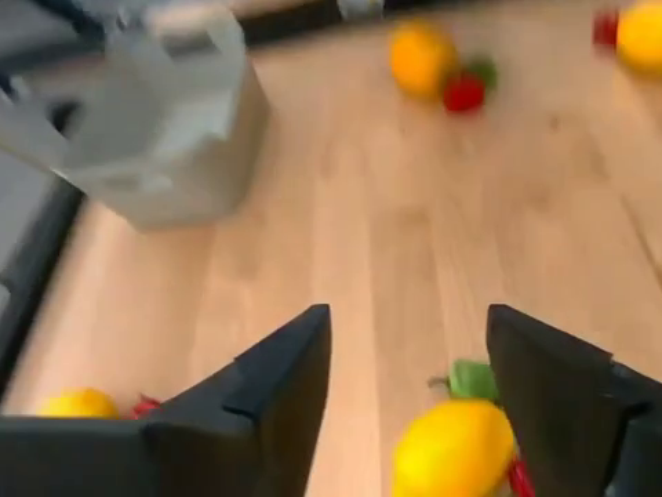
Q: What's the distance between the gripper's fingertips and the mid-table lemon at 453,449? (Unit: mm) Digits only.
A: 135
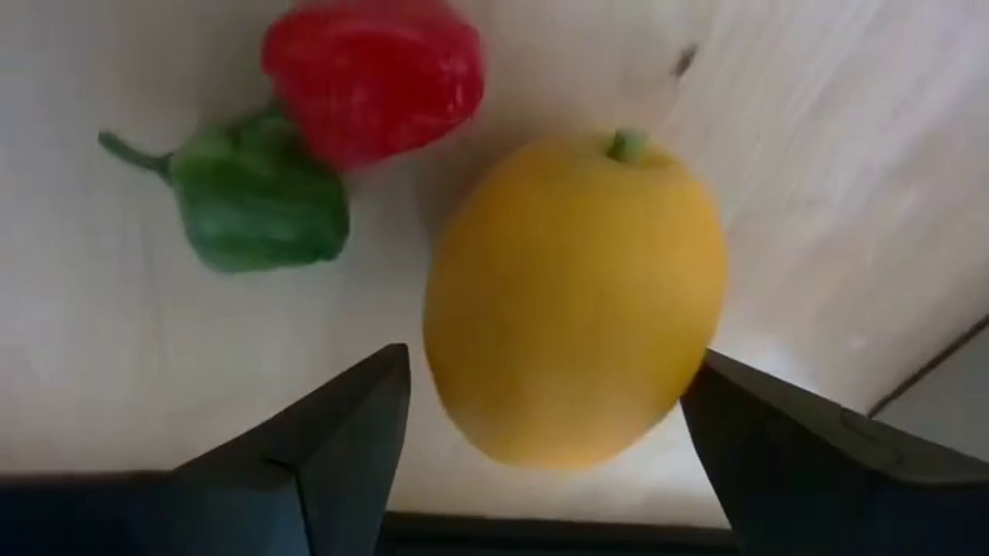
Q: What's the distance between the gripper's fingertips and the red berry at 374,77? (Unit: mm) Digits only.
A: 66
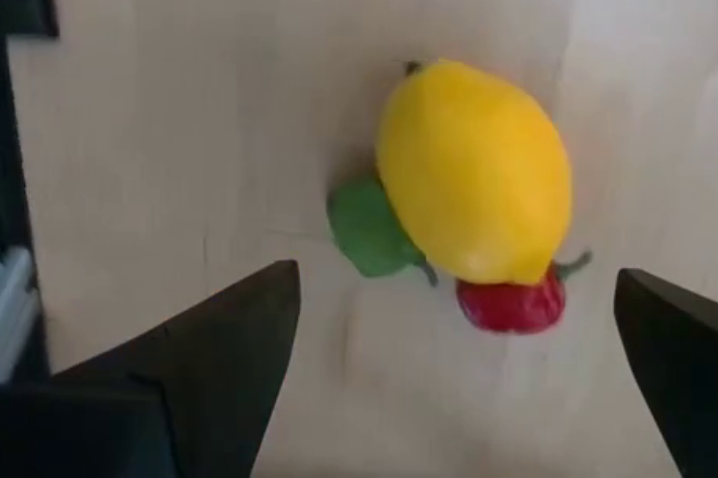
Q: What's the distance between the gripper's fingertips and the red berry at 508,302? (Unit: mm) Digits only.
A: 63
